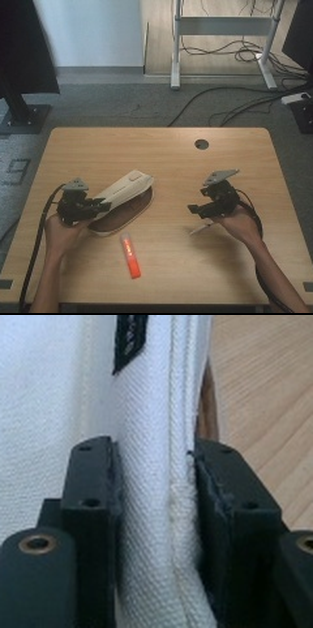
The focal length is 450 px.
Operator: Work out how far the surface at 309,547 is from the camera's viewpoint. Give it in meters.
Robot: In camera coordinates, the surface at 309,547 has a depth of 0.077 m.
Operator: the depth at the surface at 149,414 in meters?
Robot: The distance between the lens and the surface at 149,414 is 0.113 m.
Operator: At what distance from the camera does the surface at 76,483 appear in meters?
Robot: The estimated depth of the surface at 76,483 from the camera is 0.089 m.
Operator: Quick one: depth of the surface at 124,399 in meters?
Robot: From where the picture was taken, the surface at 124,399 is about 0.123 m away.
